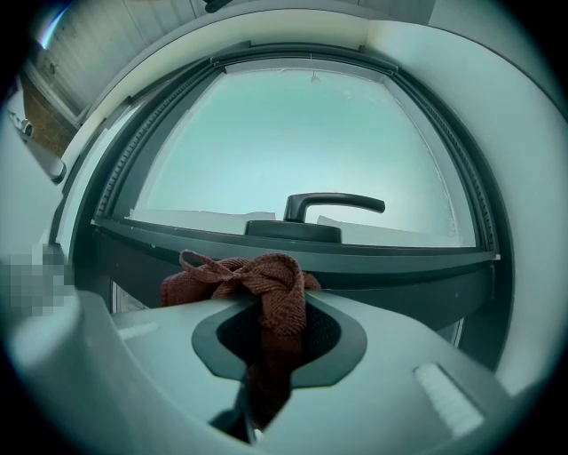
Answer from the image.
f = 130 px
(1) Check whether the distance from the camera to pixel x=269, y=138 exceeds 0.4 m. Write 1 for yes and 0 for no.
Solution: 0
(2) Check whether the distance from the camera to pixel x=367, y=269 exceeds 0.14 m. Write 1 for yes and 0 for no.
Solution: 0
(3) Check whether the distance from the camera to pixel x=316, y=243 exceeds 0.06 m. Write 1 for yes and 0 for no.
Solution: 1
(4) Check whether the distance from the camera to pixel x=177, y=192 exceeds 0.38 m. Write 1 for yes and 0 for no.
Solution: 0
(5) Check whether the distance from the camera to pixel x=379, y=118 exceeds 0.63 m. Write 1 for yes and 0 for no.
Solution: 0
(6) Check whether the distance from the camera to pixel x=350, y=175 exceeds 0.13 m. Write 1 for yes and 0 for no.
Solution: 1
